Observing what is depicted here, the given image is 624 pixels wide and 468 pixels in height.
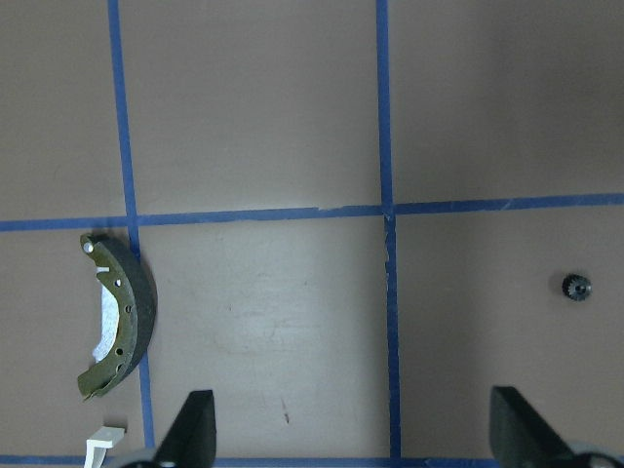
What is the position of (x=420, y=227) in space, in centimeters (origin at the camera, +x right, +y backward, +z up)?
(9.5, -40.7, 0.7)

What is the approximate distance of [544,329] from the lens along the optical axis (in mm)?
408

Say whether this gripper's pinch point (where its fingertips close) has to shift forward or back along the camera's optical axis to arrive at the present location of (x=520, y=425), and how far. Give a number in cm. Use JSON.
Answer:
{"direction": "back", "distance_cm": 3.7}

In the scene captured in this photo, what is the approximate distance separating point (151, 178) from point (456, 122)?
281 mm

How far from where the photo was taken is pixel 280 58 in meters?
0.401

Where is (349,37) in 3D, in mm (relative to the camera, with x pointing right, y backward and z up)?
(30, -394, 173)

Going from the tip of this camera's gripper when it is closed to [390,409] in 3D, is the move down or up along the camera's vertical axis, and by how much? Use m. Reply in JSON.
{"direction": "down", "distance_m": 0.106}

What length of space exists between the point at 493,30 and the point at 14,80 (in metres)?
0.438

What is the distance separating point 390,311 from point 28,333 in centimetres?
35.8

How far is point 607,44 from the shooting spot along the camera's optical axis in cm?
37.7

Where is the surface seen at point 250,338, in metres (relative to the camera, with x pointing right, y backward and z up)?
(-0.062, -0.431, -0.098)

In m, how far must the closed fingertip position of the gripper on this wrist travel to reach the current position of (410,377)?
0.284

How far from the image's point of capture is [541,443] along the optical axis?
112 mm

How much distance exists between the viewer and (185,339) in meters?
0.437

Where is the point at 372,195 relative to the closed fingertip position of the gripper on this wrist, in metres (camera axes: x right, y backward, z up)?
(0.040, -0.247, 0.094)

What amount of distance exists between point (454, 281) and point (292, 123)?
0.672 ft

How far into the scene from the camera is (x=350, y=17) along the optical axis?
1.287ft

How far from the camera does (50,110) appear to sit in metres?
0.423

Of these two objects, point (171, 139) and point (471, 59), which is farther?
point (171, 139)

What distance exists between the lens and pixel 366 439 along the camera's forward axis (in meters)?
0.432

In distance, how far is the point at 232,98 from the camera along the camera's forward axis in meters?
0.408

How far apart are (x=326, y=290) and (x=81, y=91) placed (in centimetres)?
29.3

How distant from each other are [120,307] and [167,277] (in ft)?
0.162

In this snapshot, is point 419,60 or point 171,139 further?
point 171,139
